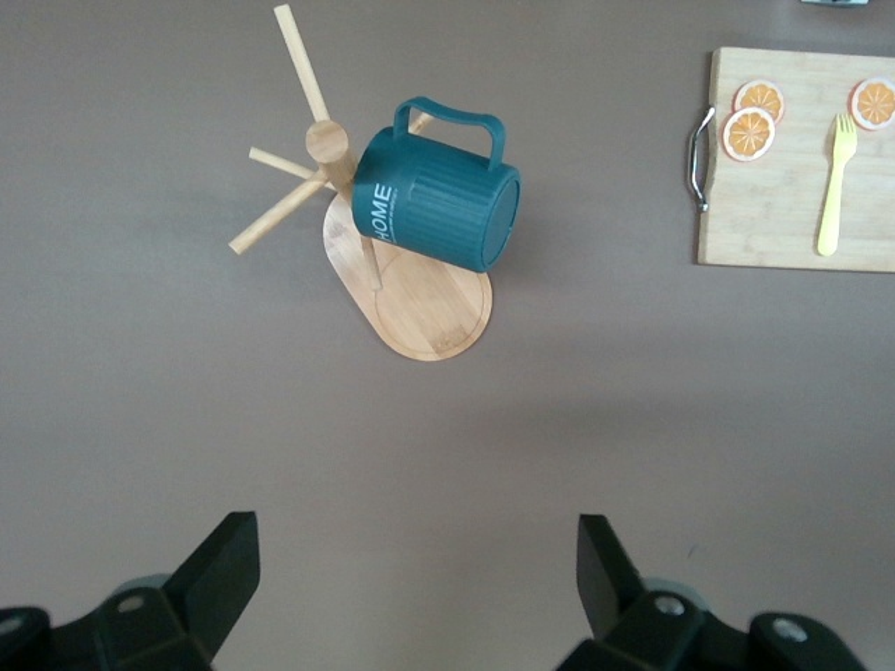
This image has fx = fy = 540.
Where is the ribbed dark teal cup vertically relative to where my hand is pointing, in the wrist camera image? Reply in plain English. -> Estimate: 137mm up.
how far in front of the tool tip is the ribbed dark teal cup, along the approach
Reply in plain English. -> 198mm from the fingertips.
